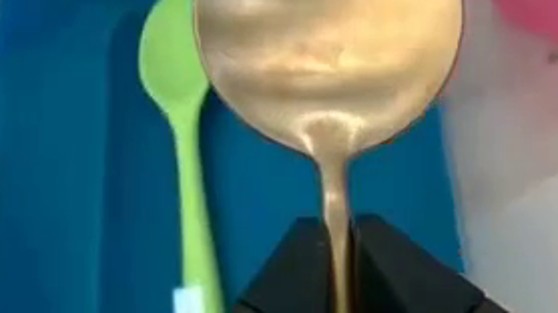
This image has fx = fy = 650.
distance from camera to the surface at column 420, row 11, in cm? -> 11 cm
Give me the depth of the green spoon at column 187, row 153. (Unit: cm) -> 28 cm
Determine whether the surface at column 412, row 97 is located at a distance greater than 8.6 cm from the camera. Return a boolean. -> True
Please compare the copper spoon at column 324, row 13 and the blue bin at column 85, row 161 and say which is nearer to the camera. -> The copper spoon
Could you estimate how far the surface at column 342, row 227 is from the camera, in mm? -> 101 mm
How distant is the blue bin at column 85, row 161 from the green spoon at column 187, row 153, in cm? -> 5 cm
